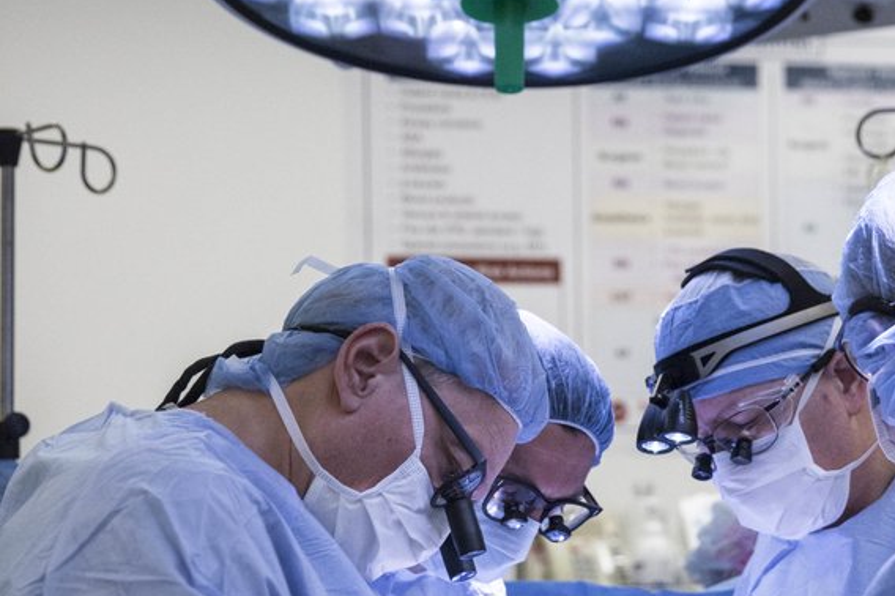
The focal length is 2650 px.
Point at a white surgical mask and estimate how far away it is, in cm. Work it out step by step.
Pixel: (377, 508)
Edges: (268, 374), (423, 563)
Span in the image = √((423 − 268)² + (563 − 374)²) = 244 px
Actual span ≈ 20.2 cm
Depth = focal length × actual span / span in the image = 2650 × 20.2 / 244 = 219.4 cm
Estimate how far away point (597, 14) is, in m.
1.98
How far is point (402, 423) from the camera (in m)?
2.17
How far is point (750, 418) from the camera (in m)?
2.54
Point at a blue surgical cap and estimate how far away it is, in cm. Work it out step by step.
Pixel: (429, 331)
Edges: (218, 361), (531, 342)
Span in the image = √((531 − 218)² + (361 − 342)²) = 314 px
Actual span ≈ 26.0 cm
Depth = focal length × actual span / span in the image = 2650 × 26.0 / 314 = 219.4 cm
